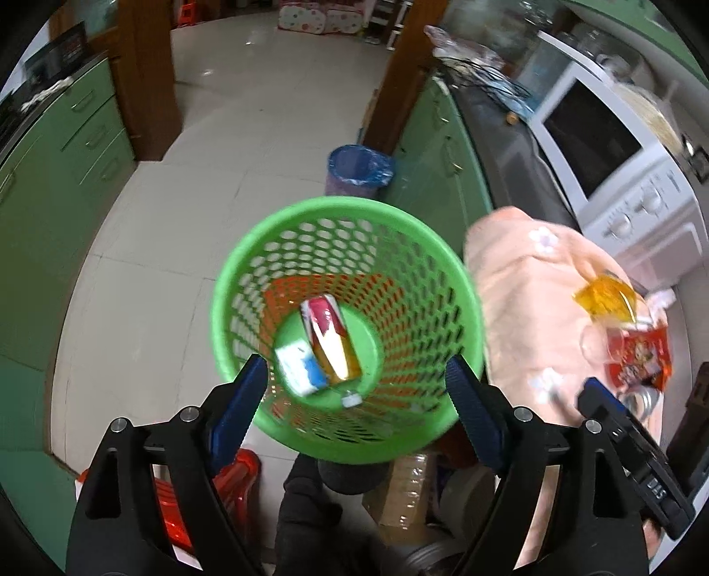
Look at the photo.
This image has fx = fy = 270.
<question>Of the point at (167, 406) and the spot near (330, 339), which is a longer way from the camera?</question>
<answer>The point at (167, 406)</answer>
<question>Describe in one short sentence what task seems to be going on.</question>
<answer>Items seem to be being sorted into or out of a green plastic basket in a kitchen.</answer>
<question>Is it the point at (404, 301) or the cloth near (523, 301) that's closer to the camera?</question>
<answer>The cloth near (523, 301)</answer>
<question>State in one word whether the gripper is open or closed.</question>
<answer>Open</answer>
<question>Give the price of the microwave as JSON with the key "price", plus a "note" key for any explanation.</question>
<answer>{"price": null, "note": "The photo doesn't show what the microwave cost."}</answer>
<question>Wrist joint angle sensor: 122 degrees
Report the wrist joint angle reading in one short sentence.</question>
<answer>The wrist joint angle reads 122 degrees.</answer>
